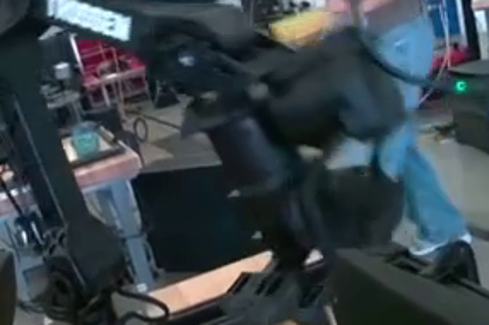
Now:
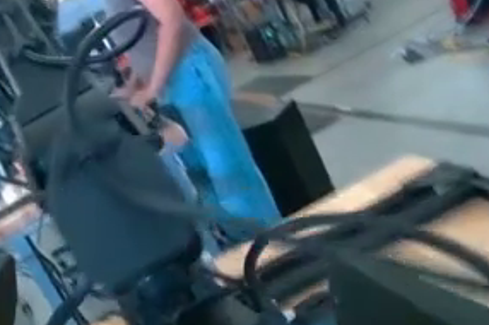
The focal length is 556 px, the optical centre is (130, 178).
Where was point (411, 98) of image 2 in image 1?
hidden
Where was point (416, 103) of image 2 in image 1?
hidden
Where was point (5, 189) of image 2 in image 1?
out of view
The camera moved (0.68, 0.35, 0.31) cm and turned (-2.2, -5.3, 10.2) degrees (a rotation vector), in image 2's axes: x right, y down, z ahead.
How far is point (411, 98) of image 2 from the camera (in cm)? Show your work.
Match in image 1: hidden, so can't triangulate
Estimated depth ~ 355.4 cm
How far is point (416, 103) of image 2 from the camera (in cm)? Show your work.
Match in image 1: hidden, so can't triangulate
Estimated depth ~ 345.7 cm
